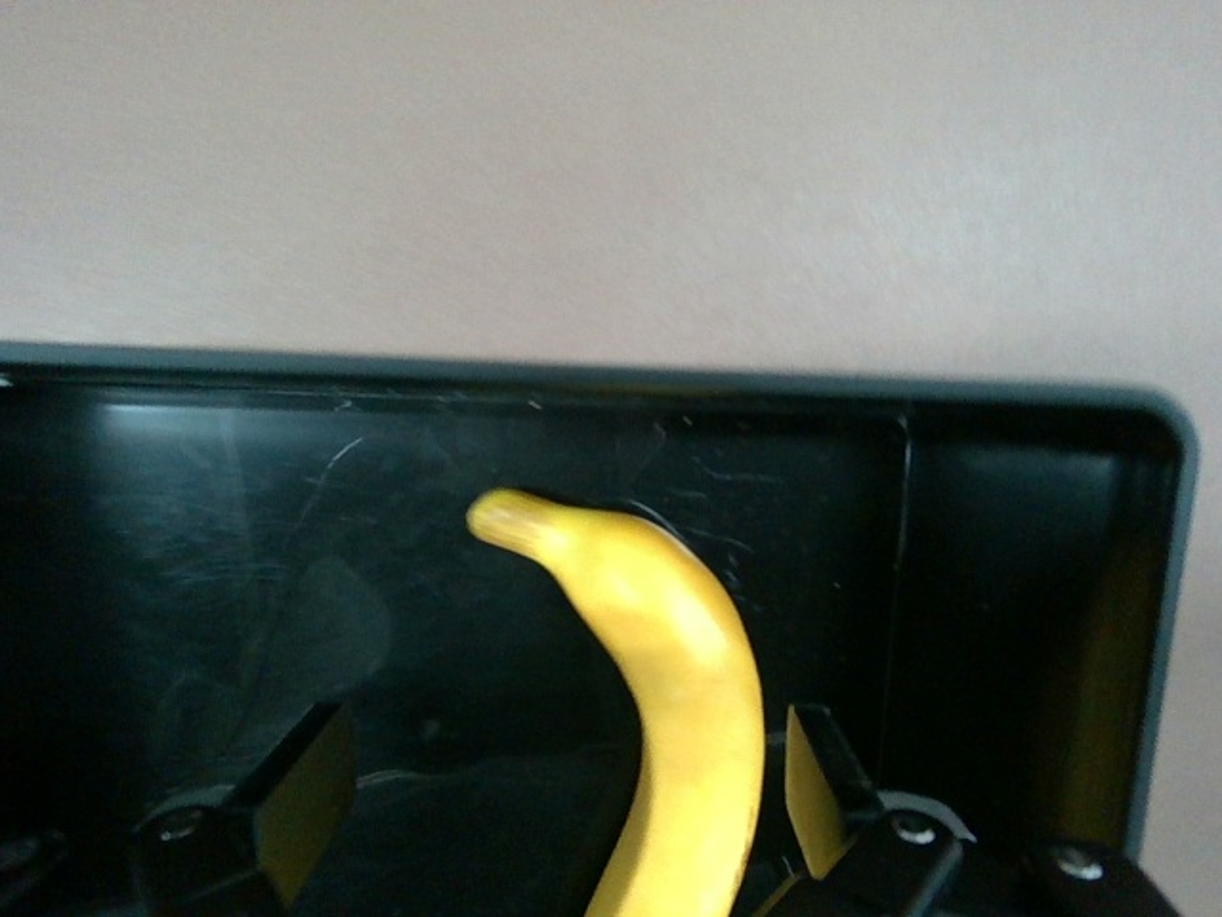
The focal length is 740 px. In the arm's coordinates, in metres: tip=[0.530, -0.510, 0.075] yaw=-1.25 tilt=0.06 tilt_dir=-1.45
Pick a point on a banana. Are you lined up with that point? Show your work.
Banana: pixel (669, 690)
Spot straight below the gripper: (570, 636)
Error right in the image: about 0.027 m
Error up in the image: about -0.005 m
Image right, in the arm's axes = (cos(yaw), sin(yaw)) = (cos(-1.25), sin(-1.25)) = (0.315, -0.949)
Image up, in the arm's axes = (-sin(yaw), cos(yaw)) = (0.949, 0.315)
Move = error right * image right + error up * image up = 0.027 * (0.315, -0.949) + (-0.005) * (0.949, 0.315) = (0.004, -0.027) m
New position = tip + move = (0.530, -0.510) + (0.004, -0.027) = (0.534, -0.537) m
Distance to move = sqrt(0.004^2 + (-0.027)^2) = 0.027 m
Lined up (within 0.02 m)? 0.027 >= 0.02, so no
